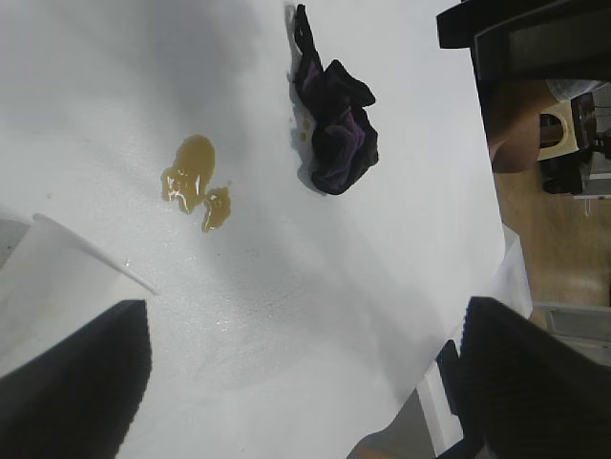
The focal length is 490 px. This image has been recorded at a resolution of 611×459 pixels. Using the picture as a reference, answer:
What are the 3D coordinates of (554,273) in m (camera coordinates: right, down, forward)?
(1.646, 0.393, 3.353)

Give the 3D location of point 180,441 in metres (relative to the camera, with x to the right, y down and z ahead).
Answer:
(-0.082, 0.142, 0.311)

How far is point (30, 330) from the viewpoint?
0.742ft

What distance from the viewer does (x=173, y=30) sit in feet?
1.01

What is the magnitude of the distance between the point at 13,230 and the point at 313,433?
28.5 centimetres

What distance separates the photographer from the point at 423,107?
554 millimetres

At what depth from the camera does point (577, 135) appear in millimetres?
2421

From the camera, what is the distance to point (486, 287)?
70.8 cm

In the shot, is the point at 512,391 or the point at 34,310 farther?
the point at 34,310

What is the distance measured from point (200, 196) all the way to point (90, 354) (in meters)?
0.24

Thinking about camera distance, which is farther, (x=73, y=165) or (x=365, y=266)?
(x=365, y=266)

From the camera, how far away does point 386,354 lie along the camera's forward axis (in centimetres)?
49.9

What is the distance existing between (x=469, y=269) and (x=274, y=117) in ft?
1.30

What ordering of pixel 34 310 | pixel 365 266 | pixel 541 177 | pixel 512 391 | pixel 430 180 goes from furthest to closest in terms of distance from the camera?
pixel 541 177, pixel 430 180, pixel 365 266, pixel 34 310, pixel 512 391

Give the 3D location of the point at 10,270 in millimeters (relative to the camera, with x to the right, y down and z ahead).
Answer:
(-141, 26, 233)

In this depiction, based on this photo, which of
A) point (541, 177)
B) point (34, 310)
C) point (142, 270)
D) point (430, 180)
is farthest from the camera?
point (541, 177)

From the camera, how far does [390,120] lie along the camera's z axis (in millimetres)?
503

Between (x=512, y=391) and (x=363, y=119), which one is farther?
(x=363, y=119)

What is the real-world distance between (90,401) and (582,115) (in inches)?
113.87

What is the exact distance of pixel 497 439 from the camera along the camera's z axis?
106 mm

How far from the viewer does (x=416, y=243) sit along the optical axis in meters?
0.55

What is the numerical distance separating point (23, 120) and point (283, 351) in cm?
23.9

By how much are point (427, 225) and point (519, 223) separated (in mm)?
2549
